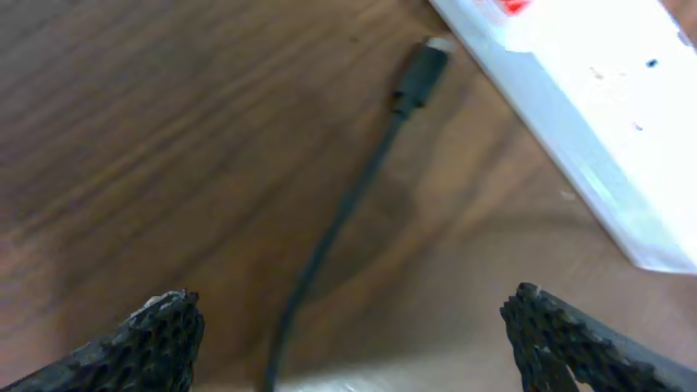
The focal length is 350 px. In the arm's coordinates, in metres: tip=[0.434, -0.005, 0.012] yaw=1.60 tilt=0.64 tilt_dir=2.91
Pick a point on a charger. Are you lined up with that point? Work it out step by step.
Charger: at (347, 212)
Spot straight below the gripper: (333, 313)
Offset right in the picture: about 0.005 m
Offset up in the picture: about 0.033 m
Picture right, in the arm's axes = (cos(yaw), sin(yaw)) = (cos(1.60), sin(1.60)) = (-0.029, 1.000)
Picture up, in the arm's axes = (-sin(yaw), cos(yaw)) = (-1.000, -0.029)
Move = offset right * picture right + offset up * picture up = 0.005 * (-0.029, 1.000) + 0.033 * (-1.000, -0.029) = (-0.033, 0.004) m
Target = tip + move = (0.434, -0.005) + (-0.033, 0.004) = (0.401, -0.001) m
Length of the move = sqrt((-0.033)^2 + 0.004^2) = 0.033 m
Lined up (within 0.02 m)? 0.033 >= 0.02, so no
